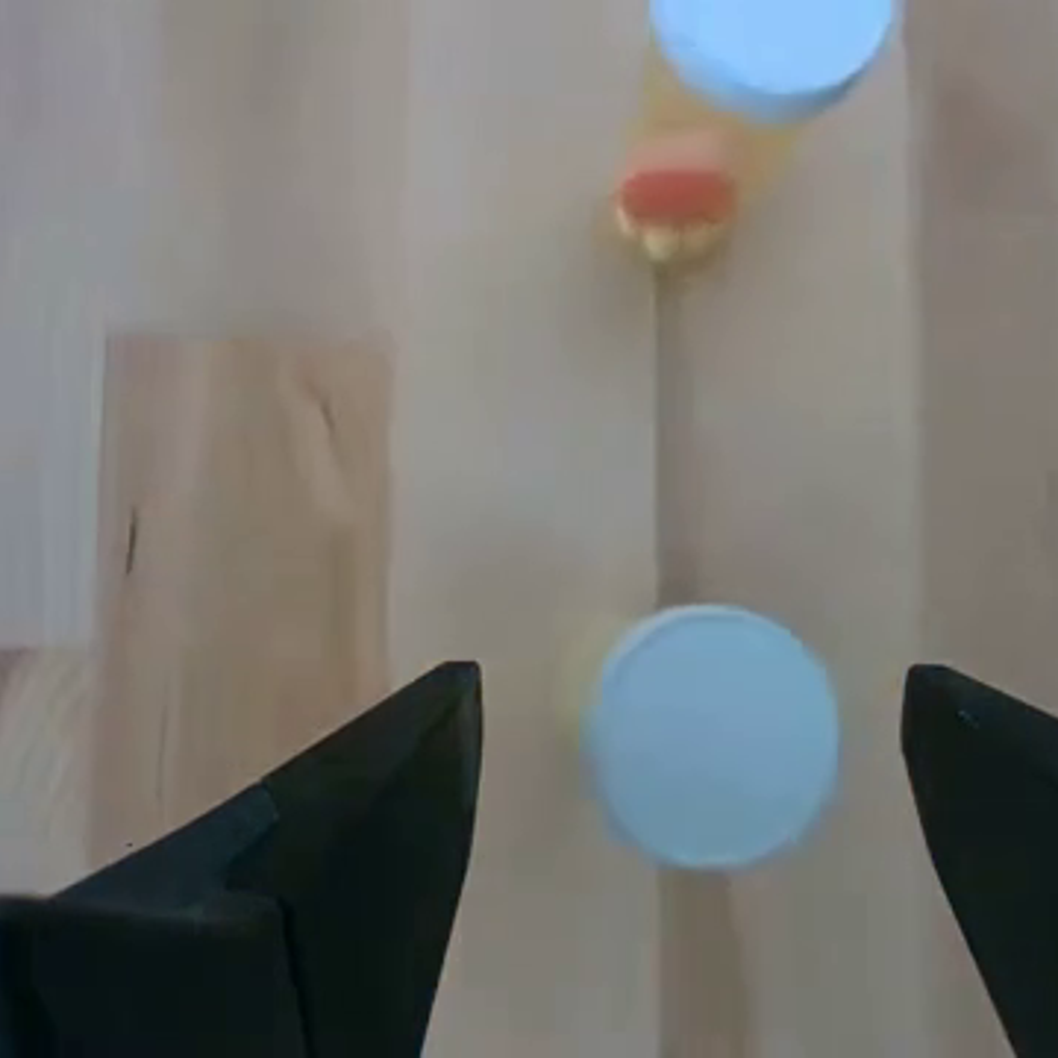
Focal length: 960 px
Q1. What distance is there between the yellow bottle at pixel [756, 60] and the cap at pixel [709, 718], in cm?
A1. 7 centimetres

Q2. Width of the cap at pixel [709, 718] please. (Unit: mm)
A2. 25 millimetres

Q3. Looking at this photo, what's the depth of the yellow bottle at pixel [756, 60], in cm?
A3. 10 centimetres

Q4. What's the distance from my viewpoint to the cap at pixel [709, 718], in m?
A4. 0.09 metres

